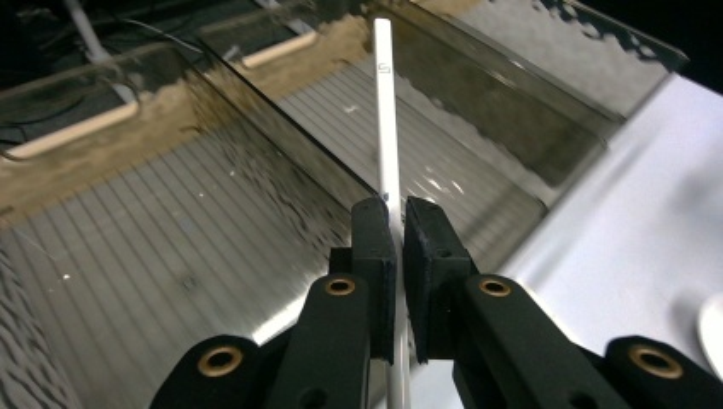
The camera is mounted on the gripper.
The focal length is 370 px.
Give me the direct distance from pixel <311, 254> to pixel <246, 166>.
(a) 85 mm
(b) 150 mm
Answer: a
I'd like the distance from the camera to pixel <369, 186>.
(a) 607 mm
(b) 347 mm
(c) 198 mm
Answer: c
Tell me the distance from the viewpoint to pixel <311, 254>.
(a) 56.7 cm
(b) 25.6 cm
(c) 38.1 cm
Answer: b
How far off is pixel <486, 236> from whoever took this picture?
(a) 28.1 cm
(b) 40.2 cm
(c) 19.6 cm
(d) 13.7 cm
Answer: a
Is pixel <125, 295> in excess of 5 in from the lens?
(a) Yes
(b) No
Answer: a
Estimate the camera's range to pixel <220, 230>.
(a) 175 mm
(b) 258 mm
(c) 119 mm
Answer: b
